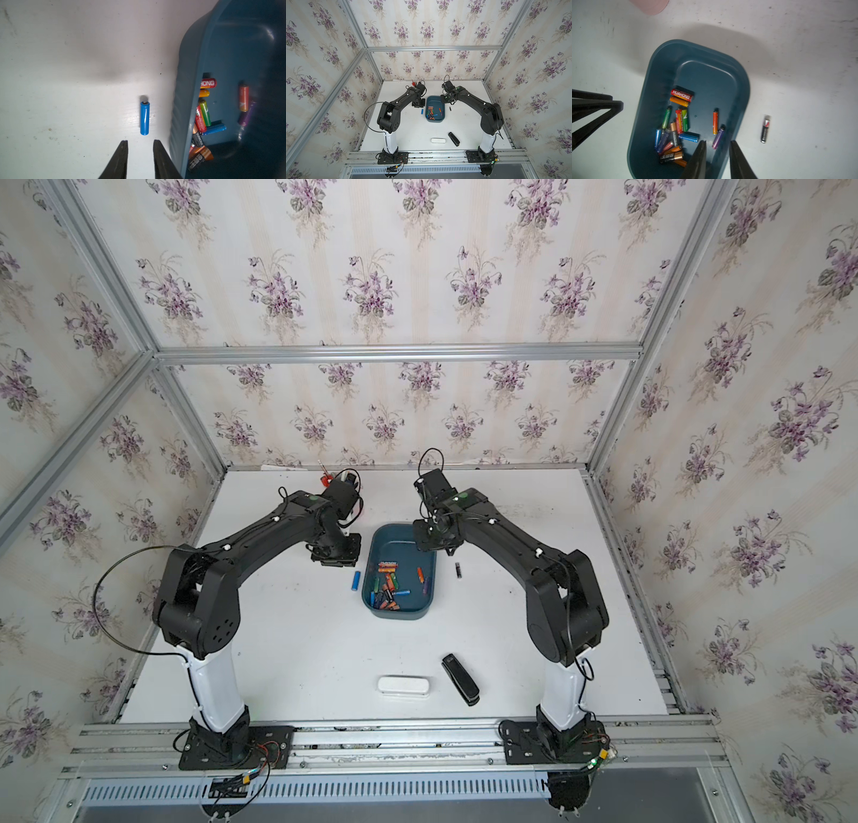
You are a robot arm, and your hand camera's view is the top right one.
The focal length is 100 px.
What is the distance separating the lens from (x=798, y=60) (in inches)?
7.17

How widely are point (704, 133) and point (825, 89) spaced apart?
0.782ft

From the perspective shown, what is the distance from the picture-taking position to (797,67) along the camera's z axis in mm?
183

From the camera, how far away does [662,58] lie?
176 mm

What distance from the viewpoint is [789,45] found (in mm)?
184

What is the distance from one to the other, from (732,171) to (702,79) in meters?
0.162

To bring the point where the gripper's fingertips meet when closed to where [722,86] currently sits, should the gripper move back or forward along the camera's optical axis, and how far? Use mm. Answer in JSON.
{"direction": "forward", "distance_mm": 111}

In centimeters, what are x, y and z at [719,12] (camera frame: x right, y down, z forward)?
(1.0, -14.4, 20.2)

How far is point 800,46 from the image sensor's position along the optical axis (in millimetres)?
181

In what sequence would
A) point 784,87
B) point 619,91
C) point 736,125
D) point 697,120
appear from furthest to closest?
point 619,91 > point 697,120 > point 784,87 > point 736,125

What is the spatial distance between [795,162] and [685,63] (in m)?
0.284

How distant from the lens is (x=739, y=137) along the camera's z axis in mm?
205

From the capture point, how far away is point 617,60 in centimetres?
24.9

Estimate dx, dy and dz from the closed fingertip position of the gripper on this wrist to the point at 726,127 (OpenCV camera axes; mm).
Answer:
(22, 23, 111)

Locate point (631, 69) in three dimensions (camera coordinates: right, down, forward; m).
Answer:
(-0.201, -0.045, 0.243)

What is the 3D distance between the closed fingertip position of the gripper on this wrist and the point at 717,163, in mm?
131

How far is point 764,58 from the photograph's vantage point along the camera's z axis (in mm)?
192

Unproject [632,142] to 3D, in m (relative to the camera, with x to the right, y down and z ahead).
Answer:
(-0.146, 0.087, 0.177)

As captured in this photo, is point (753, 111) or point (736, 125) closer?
point (736, 125)

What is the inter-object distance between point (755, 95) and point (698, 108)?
12.0cm

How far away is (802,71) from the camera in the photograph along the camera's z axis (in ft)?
0.595

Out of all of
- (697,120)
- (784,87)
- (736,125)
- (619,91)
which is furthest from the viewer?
(619,91)

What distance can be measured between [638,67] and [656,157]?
195 mm

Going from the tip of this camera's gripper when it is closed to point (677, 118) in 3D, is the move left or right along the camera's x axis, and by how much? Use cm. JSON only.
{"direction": "left", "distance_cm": 8.0}

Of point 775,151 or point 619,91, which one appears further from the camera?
point 619,91

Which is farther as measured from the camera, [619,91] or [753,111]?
[619,91]

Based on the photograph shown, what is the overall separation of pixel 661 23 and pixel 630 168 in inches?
10.64
